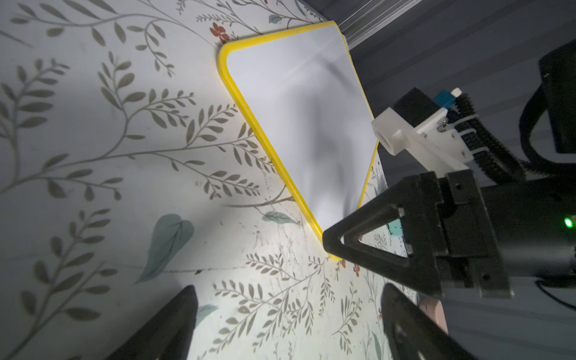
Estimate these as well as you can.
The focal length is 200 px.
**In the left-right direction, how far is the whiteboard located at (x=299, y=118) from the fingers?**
Right: 1.2 cm

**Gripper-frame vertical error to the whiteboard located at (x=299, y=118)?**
Up: 4.7 cm

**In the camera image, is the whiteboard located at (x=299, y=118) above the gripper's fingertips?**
Yes

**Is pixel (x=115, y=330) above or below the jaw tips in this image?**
Below

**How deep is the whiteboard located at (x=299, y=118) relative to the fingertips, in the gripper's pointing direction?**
About 14.9 cm

